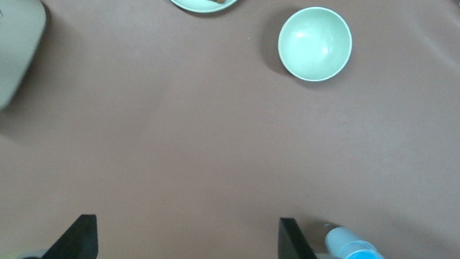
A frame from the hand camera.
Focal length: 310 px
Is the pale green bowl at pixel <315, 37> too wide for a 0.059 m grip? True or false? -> True.
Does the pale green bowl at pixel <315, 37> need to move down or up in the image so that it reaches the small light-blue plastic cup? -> Down.
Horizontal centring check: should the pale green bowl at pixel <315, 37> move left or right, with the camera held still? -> Left.
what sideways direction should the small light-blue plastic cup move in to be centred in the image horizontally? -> Left.
